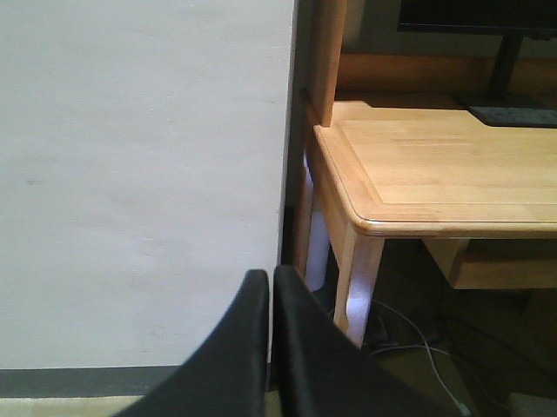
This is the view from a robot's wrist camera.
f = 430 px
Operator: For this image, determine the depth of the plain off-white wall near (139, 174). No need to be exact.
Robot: 0.77 meters
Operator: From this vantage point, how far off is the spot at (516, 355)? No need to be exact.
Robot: 1.26 meters
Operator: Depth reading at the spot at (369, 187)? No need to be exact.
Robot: 0.58 meters
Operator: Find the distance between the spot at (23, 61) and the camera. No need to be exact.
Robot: 0.66 meters
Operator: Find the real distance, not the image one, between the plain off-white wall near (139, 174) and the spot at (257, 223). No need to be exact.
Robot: 0.24 meters
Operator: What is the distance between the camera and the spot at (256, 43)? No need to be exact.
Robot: 0.67 meters
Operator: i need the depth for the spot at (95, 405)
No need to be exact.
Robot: 1.01 meters
